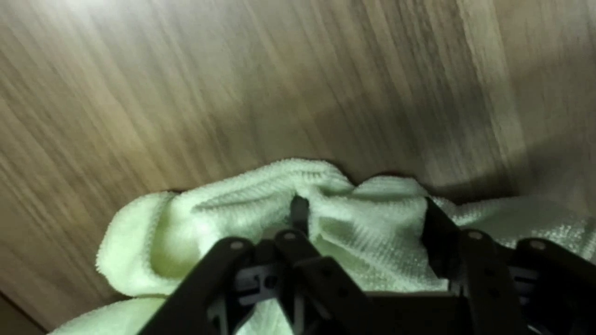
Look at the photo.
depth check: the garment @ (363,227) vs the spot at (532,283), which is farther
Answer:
garment @ (363,227)
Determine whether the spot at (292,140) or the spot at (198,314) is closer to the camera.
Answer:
spot at (198,314)
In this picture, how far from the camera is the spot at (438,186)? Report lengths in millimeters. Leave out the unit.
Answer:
172
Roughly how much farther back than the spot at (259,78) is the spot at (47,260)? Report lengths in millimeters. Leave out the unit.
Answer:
42
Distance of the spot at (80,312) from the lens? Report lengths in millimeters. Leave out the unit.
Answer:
211
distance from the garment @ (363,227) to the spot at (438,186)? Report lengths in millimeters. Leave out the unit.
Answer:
48
